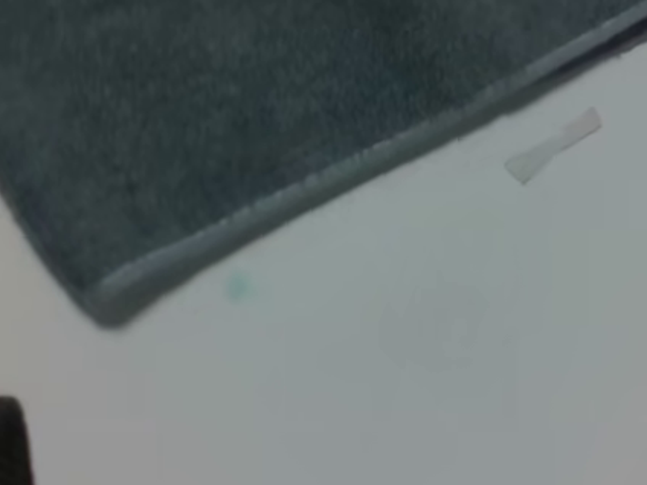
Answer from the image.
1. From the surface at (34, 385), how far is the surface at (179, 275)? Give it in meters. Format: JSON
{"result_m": 0.053}
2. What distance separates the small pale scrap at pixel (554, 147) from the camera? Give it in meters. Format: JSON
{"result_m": 0.329}
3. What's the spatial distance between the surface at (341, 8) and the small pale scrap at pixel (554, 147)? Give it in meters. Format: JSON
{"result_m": 0.090}
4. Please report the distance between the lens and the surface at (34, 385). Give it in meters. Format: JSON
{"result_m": 0.287}
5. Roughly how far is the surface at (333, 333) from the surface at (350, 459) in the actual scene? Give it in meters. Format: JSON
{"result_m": 0.041}
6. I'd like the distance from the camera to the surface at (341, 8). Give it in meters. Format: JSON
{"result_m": 0.314}
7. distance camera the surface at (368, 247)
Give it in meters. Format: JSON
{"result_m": 0.311}
